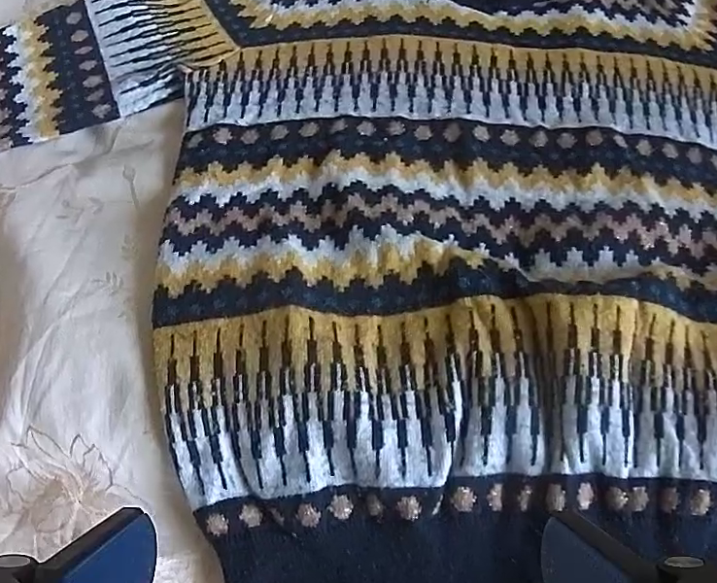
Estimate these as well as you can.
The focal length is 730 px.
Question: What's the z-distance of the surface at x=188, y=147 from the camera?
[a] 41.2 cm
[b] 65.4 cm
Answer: [a]

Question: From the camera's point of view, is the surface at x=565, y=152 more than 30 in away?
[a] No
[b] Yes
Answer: [a]

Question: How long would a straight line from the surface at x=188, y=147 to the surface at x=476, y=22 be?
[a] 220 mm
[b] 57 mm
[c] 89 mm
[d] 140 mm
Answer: [a]

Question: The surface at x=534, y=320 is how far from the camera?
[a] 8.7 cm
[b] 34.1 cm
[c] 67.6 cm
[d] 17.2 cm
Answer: [b]

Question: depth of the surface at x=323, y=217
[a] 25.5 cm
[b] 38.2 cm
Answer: [b]

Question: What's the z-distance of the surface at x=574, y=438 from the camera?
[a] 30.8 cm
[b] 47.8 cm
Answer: [a]

